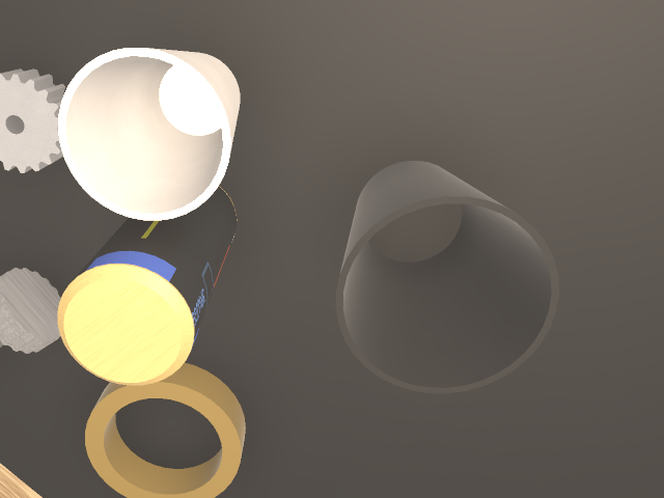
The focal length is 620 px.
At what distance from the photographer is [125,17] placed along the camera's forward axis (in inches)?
12.25

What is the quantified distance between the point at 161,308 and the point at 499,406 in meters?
0.259

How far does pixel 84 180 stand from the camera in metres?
0.234

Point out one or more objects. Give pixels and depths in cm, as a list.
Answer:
- can (147, 294): 22.2 cm
- bolt (9, 317): 32.3 cm
- cup (149, 130): 30.3 cm
- gear (6, 125): 30.9 cm

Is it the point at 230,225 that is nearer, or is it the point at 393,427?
the point at 230,225

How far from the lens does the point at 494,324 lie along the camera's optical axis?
0.287 metres

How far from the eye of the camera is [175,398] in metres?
0.371

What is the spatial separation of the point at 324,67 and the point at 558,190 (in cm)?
14.6

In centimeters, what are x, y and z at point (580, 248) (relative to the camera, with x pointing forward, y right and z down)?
(36.3, 14.2, 0.0)

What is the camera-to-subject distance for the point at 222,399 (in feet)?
1.251

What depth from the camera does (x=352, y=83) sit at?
326 millimetres

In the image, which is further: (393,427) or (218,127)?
(393,427)

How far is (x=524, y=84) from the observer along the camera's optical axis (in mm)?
328

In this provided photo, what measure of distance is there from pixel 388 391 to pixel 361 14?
0.228 m

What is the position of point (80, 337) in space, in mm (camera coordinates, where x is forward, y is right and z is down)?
(229, -96, 34)

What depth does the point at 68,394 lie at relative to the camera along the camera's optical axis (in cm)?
39.8

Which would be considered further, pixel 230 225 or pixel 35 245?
pixel 35 245

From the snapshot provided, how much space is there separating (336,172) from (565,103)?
12.5 cm
